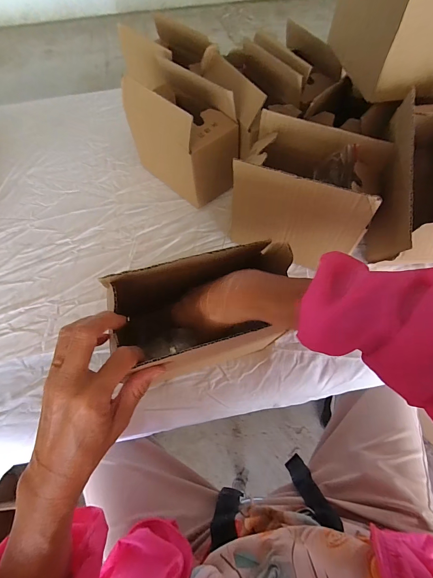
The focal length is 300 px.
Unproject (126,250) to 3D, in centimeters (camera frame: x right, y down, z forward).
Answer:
(-14.8, -6.4, 49.2)

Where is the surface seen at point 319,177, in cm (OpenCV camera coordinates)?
(14.1, -15.3, 40.8)

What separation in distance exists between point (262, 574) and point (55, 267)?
47.1 cm

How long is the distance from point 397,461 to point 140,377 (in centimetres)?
41.4

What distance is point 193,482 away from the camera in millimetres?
474

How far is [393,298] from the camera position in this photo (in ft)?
0.660

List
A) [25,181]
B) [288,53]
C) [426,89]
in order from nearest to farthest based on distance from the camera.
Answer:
[426,89]
[288,53]
[25,181]

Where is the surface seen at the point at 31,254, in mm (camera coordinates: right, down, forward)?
(-313, -58, 505)

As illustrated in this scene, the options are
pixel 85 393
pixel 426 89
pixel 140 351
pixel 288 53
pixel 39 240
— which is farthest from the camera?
pixel 39 240

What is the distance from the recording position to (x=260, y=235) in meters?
0.435

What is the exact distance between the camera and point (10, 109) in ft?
2.347

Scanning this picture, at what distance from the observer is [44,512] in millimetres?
219

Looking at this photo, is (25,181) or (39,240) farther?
(25,181)

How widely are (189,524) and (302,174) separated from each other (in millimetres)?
534

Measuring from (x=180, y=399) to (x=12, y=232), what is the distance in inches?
16.68

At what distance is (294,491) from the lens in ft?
1.453

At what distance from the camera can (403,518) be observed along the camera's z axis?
15.31 inches

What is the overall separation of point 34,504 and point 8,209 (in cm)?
52.0

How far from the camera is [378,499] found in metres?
0.408

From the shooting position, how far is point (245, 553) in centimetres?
29.2

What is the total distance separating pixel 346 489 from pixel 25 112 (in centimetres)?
98.1

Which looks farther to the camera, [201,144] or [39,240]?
[39,240]
